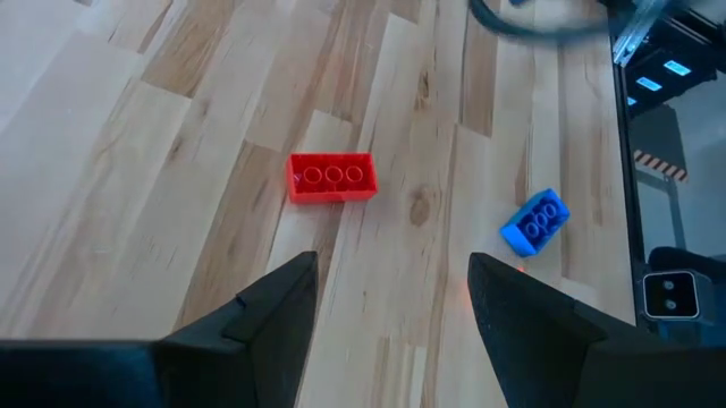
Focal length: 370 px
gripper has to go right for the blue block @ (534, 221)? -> Yep
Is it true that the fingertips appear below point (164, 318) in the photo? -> Nope
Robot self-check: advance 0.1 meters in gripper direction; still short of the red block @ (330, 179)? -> Yep
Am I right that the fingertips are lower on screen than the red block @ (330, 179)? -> Yep
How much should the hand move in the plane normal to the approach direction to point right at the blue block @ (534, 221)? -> 142 millimeters to the right, 69 millimeters down
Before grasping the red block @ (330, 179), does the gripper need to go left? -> Yep
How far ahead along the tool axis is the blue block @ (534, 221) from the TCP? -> ~210 millimeters
